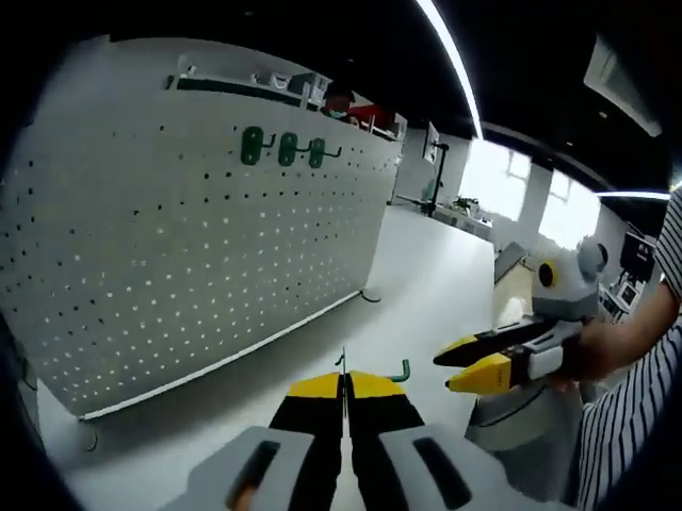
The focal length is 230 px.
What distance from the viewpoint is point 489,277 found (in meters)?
0.864

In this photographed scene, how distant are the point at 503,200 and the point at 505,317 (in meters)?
3.500

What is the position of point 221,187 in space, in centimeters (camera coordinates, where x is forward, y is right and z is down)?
(20.5, -12.9, -8.2)

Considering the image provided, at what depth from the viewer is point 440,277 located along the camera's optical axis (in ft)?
2.493

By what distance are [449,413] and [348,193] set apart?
1.368 feet

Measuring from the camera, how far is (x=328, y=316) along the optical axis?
473 mm

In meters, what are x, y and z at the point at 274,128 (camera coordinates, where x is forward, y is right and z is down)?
(0.218, -0.079, -0.159)

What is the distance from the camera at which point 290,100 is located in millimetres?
2208

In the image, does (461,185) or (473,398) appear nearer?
(473,398)

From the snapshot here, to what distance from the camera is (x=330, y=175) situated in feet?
1.074

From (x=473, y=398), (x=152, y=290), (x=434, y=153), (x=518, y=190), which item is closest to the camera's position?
(x=152, y=290)

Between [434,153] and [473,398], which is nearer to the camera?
[473,398]

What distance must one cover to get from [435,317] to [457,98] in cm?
437.3

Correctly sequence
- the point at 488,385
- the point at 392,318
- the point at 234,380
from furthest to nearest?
the point at 392,318 → the point at 234,380 → the point at 488,385

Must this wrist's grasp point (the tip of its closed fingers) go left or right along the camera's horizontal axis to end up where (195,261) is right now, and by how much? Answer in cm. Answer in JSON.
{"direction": "left", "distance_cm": 16.2}

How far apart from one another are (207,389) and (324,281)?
290mm

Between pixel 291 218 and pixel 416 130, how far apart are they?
18.804ft

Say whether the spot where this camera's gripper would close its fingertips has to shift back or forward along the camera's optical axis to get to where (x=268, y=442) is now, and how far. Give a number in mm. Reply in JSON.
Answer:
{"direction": "back", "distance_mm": 78}

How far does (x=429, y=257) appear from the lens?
0.935 m

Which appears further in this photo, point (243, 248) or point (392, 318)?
point (392, 318)

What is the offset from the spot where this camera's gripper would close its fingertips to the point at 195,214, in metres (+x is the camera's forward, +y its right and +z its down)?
(0.070, -0.150, -0.103)

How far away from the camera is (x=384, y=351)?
1.323 feet

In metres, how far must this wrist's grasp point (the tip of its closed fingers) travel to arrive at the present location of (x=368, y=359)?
0.288

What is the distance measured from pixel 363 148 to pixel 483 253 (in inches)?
46.37

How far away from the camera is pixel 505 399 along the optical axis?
256mm

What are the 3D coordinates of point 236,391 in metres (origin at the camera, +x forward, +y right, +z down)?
(0.268, -0.157, 0.185)

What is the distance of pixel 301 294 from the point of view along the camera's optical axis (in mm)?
395
